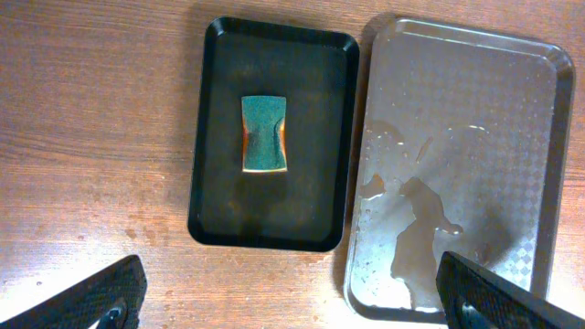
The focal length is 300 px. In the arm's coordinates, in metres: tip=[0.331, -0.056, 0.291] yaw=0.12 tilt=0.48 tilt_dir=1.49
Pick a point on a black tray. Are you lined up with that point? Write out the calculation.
Black tray: at (265, 210)
Spot straight below the gripper: (270, 192)
Gap right in the image ≈ -0.006 m
Gap up in the image ≈ -0.024 m
Image right, in the arm's axes = (cos(yaw), sin(yaw)) = (cos(0.12), sin(0.12)) = (0.993, 0.120)
Image up, in the arm's axes = (-sin(yaw), cos(yaw)) = (-0.120, 0.993)
Move = gap right × image right + gap up × image up = -0.006 × (0.993, 0.120) + (-0.024) × (-0.120, 0.993) = (-0.003, -0.025) m
Target = tip + move = (0.331, -0.056) + (-0.003, -0.025) = (0.328, -0.081) m
Length of the move = √((-0.003)² + (-0.025)²) = 0.025 m
Lined up (within 0.02 m)? 0.025 ≥ 0.02, so no
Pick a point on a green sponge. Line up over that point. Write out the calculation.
Green sponge: at (262, 108)
Spot straight below the gripper: (270, 192)
Gap right in the image ≈ -0.010 m
Gap up in the image ≈ 0.107 m
Image right, in the arm's axes = (cos(yaw), sin(yaw)) = (cos(0.12), sin(0.12)) = (0.993, 0.120)
Image up, in the arm's axes = (-sin(yaw), cos(yaw)) = (-0.120, 0.993)
Move = gap right × image right + gap up × image up = -0.010 × (0.993, 0.120) + 0.107 × (-0.120, 0.993) = (-0.023, 0.105) m
Target = tip + move = (0.331, -0.056) + (-0.023, 0.105) = (0.308, 0.049) m
Length of the move = √((-0.023)² + 0.105²) = 0.107 m
Lined up before moving (within 0.02 m)? 0.107 ≥ 0.02, so no
